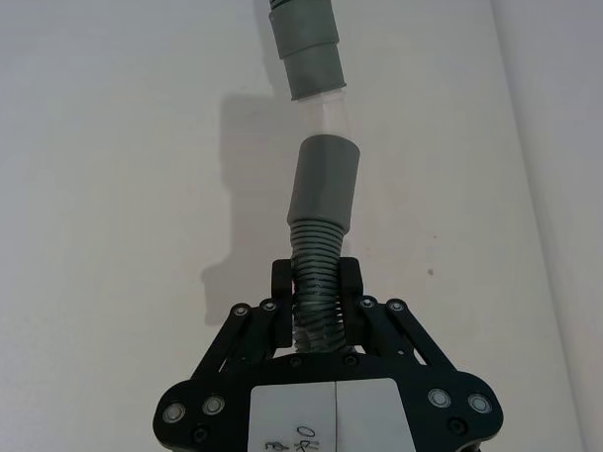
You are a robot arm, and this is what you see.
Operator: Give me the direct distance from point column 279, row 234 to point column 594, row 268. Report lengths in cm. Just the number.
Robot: 27.9
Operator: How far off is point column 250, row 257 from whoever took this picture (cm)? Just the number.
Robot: 22.4
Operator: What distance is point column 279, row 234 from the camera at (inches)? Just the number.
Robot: 9.2
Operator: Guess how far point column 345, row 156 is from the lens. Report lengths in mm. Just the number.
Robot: 170
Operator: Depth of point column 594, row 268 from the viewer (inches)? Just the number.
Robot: 12.8
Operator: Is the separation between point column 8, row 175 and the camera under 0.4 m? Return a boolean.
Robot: True
